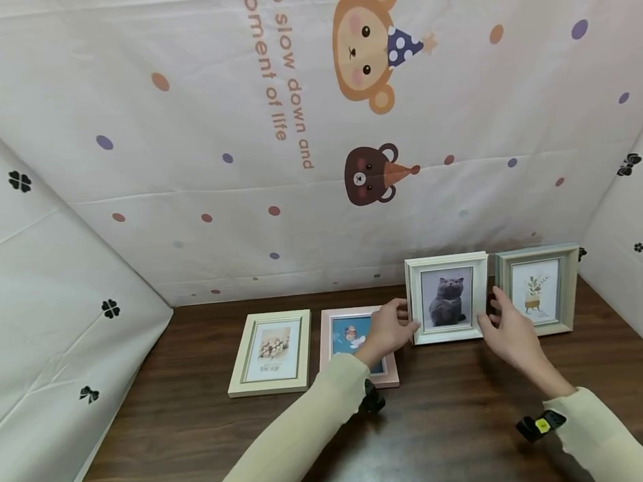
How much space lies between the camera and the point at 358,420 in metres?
0.538

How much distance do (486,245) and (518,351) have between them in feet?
0.982

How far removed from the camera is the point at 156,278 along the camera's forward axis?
712 mm

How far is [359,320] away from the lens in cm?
68.8

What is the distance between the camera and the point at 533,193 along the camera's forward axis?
22.29 inches

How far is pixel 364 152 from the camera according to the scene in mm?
476

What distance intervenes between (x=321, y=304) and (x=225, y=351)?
0.225 metres

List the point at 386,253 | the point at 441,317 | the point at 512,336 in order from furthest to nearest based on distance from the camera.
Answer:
the point at 386,253, the point at 441,317, the point at 512,336

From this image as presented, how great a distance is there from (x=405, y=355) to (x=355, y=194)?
359 mm

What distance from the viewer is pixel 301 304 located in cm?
75.0

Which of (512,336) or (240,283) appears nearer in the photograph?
(512,336)

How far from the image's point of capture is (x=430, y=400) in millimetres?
538

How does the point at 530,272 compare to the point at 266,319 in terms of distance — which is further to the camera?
the point at 266,319

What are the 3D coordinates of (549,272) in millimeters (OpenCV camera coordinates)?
(429, 66, 562)

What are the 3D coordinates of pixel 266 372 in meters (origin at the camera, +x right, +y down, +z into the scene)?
(-0.104, 0.279, 0.619)

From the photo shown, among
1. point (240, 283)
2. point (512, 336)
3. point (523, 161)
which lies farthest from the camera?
point (240, 283)

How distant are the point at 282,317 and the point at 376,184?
400 millimetres

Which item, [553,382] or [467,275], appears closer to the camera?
[553,382]

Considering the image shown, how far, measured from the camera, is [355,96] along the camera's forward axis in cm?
41.4

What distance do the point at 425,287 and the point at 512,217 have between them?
0.238 m

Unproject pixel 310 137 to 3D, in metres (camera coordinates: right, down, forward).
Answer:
(-0.016, -0.165, 0.454)

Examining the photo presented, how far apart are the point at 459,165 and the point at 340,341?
0.440 metres

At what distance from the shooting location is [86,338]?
0.580 metres
